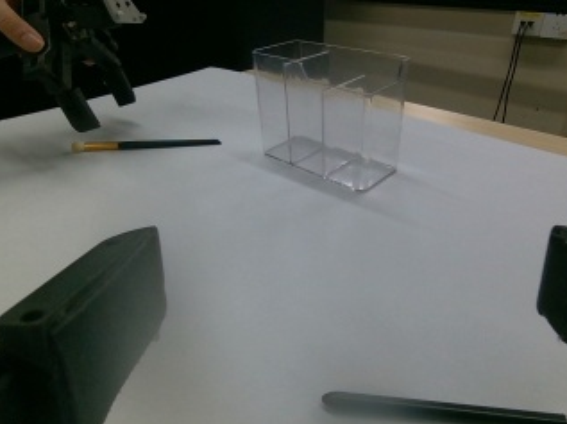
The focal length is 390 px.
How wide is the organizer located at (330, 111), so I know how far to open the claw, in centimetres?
13.3 centimetres.

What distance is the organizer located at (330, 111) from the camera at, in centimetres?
30.9 centimetres.

